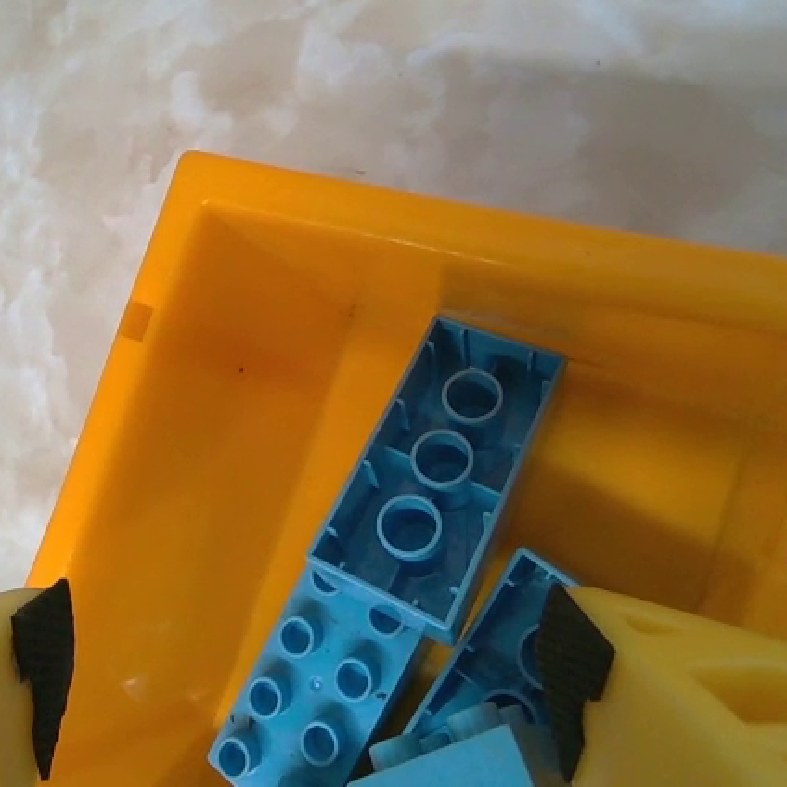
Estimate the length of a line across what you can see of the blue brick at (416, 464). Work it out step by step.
Physical size ≈ 3.0 cm
Edges: (368, 446), (506, 500)
Apparent size = √((506 − 368)² + (500 − 446)²) = 148 px
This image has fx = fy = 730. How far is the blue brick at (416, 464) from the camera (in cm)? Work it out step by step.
Depth = focal length × physical size / apparent size = 730 × 3.0 / 148 = 14.8 cm
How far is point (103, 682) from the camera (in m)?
0.15
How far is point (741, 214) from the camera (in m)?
0.17
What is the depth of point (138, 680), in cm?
16.2
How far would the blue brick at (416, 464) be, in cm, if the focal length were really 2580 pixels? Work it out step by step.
Depth = focal length × physical size / apparent size = 2580 × 3.0 / 148 = 52.3 cm
